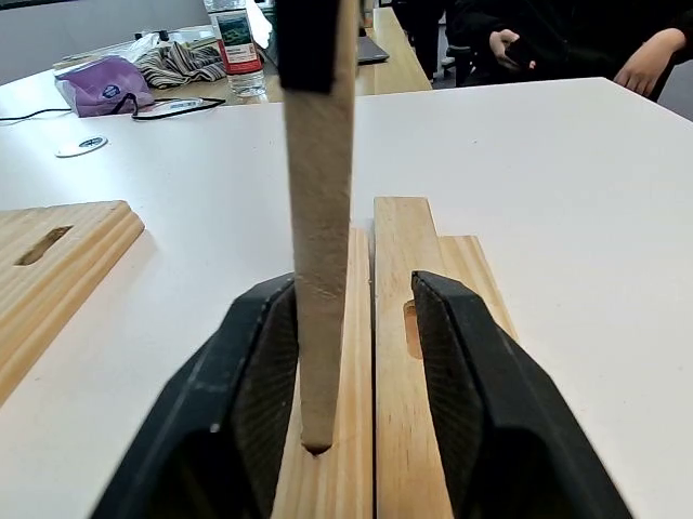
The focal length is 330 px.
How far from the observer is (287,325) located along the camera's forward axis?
0.270ft

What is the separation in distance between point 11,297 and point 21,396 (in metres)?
0.050

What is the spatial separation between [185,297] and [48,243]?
0.095 metres

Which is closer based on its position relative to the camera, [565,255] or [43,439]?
[43,439]

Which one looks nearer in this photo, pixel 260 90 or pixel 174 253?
pixel 174 253

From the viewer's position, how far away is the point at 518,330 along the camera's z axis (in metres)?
0.162

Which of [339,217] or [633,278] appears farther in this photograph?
[633,278]

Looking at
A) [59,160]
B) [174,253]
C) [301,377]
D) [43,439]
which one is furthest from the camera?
[59,160]

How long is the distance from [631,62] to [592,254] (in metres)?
0.920

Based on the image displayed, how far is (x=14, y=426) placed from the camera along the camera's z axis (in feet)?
0.472

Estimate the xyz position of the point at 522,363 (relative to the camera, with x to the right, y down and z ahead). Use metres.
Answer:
(0.031, 0.018, 0.061)

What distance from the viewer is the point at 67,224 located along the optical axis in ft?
0.712

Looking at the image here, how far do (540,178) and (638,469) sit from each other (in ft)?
0.696

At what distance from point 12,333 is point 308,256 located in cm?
18.7

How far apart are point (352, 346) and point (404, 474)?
0.050 m

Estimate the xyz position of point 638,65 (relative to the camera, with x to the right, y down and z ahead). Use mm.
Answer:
(673, -482, 769)

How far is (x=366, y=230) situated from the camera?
0.231 m

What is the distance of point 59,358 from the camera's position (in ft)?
0.562

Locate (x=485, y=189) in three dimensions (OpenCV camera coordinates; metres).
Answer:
(0.102, -0.061, 0.260)

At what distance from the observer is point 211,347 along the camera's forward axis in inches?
2.54

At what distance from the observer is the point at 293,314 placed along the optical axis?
3.39 inches

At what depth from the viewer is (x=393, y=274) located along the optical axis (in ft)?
0.553

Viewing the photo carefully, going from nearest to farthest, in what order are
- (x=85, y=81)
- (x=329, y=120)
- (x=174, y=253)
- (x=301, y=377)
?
(x=329, y=120), (x=301, y=377), (x=174, y=253), (x=85, y=81)
